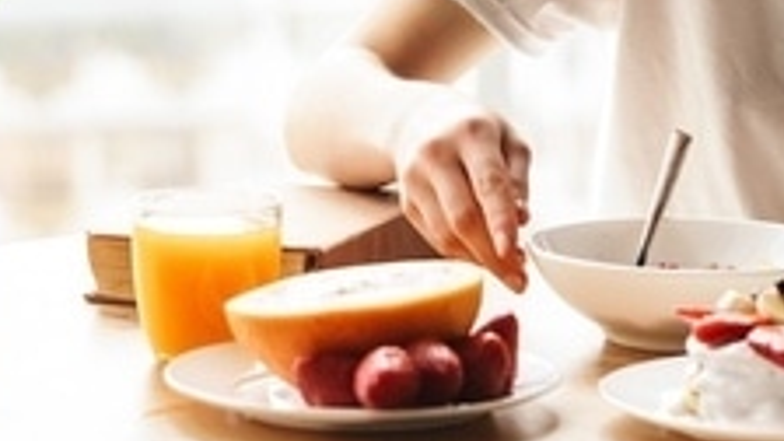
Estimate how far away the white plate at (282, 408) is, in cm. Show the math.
Endpoints: (160, 378), (548, 393)
Physical size ≈ 18.2 cm
Size in pixels = √((548 - 160)² + (393 - 378)²) = 388 px
Focal length ≈ 3270 px
Distance from the camera = focal length × physical size / size in pixels = 3270 × 18.2 / 388 = 153.4 cm
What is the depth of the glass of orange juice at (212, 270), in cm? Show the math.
Endpoints: (170, 192), (170, 359)
Physical size ≈ 8.4 cm
Size in pixels = 359 - 192 = 167 px
Distance from the camera = focal length × physical size / size in pixels = 3270 × 8.4 / 167 = 164.5 cm
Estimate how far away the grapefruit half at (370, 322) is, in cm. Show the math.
Endpoints: (233, 340), (484, 277)
Physical size ≈ 12.1 cm
Size in pixels = √((484 - 233)² + (340 - 277)²) = 259 px
Distance from the camera = focal length × physical size / size in pixels = 3270 × 12.1 / 259 = 152.8 cm
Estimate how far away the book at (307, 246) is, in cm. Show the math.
Endpoints: (85, 263), (402, 213)
Physical size ≈ 17.8 cm
Size in pixels = √((402 - 85)² + (263 - 213)²) = 321 px
Distance from the camera = focal length × physical size / size in pixels = 3270 × 17.8 / 321 = 181.3 cm
